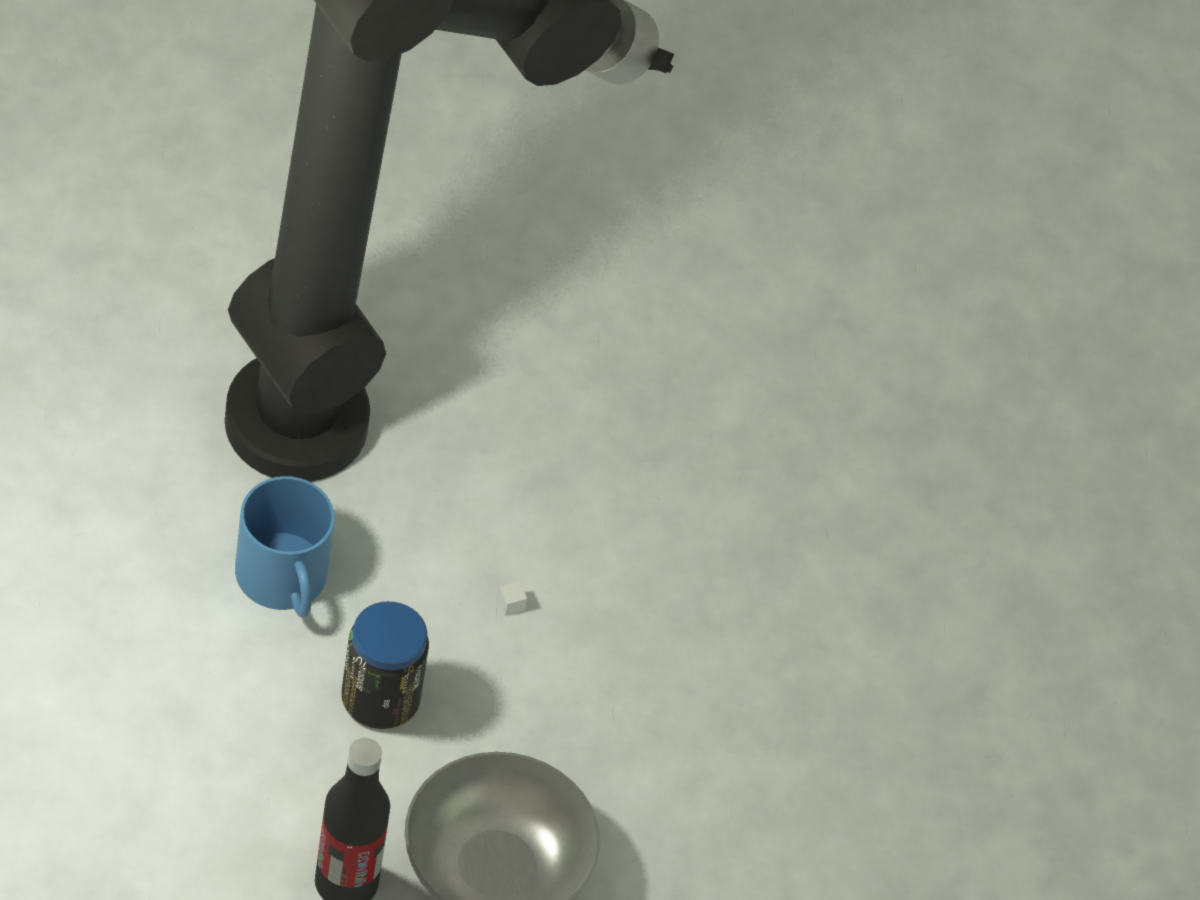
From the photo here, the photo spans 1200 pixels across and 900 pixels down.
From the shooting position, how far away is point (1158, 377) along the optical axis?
18.292ft

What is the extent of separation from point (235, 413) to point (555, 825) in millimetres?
542

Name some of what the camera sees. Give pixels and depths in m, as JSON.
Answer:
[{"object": "bottle", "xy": [354, 828], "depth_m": 5.001}, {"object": "mug", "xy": [284, 544], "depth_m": 5.336}]

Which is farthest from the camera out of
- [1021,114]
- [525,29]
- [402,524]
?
[1021,114]

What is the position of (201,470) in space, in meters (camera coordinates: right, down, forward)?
(-0.390, 0.020, 5.380)

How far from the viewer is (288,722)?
5226mm

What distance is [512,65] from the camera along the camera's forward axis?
571.3 centimetres

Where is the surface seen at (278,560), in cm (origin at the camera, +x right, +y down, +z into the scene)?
(-30.6, 10.5, 522.8)

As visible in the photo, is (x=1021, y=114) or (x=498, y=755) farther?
(x=1021, y=114)

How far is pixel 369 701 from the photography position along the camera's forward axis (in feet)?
17.031

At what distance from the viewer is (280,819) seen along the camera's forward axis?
516.4 centimetres

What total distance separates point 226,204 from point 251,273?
1.017 feet

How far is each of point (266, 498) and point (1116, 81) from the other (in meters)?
1.093

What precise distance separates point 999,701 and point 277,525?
2.367 feet

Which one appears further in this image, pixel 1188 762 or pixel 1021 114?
pixel 1021 114

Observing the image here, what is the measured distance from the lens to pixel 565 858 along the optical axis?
16.922 feet

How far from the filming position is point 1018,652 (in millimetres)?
5365

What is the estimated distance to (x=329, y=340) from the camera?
5227 millimetres
